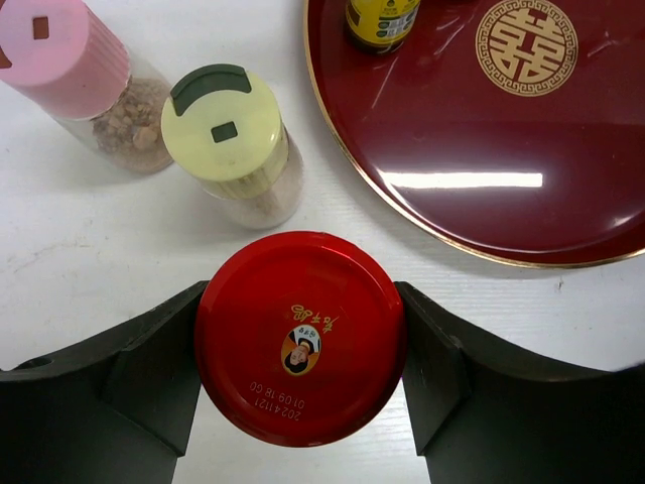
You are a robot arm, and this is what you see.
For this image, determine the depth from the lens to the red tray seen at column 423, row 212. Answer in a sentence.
The red tray seen at column 423, row 212 sits about 252 mm away.

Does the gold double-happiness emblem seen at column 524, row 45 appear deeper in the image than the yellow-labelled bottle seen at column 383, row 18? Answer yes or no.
yes

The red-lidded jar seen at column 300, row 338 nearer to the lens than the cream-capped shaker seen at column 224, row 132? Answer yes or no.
yes

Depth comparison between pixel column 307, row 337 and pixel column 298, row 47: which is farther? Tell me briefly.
Farther: pixel column 298, row 47

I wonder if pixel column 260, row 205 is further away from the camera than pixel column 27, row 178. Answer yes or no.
no

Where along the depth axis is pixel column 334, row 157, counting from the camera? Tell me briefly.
About 259 mm.

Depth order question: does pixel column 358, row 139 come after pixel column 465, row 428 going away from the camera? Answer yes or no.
yes

